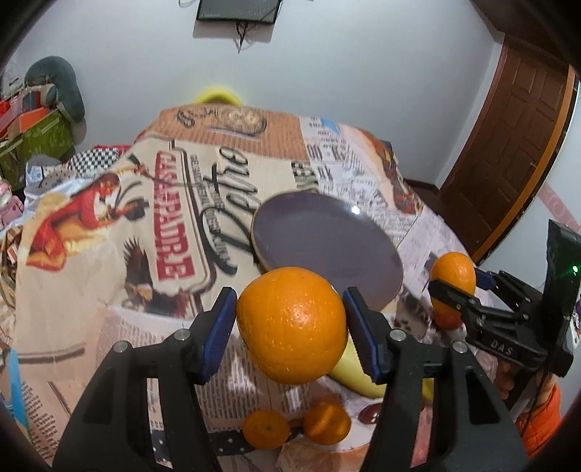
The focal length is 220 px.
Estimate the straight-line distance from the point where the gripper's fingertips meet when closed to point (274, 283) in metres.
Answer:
0.033

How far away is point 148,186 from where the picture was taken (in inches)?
10.63

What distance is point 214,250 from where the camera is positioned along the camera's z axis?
0.735ft

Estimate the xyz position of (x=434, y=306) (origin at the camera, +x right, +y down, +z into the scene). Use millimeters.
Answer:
(140, 72, 178)

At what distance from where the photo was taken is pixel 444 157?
1.712 meters

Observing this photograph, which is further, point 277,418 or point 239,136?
point 239,136

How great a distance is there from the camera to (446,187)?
1.796 meters

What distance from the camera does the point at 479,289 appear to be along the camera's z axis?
0.992 ft

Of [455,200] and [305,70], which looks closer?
[305,70]

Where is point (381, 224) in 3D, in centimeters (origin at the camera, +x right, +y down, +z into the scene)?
(14.5, -1.6, 34.3)

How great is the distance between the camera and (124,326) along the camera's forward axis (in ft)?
0.465

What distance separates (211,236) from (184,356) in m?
0.185

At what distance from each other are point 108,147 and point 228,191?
0.601 metres

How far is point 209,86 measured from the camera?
3.151 ft

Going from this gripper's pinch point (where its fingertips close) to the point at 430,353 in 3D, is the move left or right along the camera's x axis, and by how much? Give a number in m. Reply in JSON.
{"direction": "right", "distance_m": 0.052}

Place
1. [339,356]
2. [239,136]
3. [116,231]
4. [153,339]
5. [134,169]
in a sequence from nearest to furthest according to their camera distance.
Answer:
1. [339,356]
2. [153,339]
3. [116,231]
4. [134,169]
5. [239,136]

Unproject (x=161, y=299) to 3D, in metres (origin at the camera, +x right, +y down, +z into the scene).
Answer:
(-0.118, 0.060, 0.173)

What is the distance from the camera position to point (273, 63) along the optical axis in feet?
3.123

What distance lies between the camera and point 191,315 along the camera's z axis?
0.178m

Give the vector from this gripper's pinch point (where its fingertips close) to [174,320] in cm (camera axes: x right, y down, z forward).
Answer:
(-10.4, 4.2, 3.9)

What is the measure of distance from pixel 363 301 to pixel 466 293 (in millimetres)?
122

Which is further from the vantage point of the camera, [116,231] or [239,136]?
[239,136]

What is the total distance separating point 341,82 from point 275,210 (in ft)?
4.112

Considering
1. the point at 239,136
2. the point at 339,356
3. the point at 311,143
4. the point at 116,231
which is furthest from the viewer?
the point at 311,143

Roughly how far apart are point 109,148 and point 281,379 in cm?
82.0

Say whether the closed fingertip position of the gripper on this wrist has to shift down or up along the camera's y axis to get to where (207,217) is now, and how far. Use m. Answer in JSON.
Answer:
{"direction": "up", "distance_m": 0.054}

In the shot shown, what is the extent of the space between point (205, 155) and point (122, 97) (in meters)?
1.108
